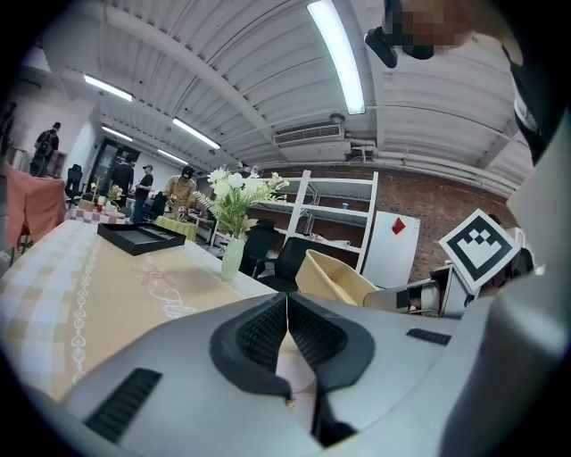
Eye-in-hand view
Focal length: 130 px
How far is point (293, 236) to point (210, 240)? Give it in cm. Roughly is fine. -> 284 cm
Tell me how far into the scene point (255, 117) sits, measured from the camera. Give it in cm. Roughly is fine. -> 192 cm
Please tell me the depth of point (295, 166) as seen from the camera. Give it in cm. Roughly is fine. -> 288 cm
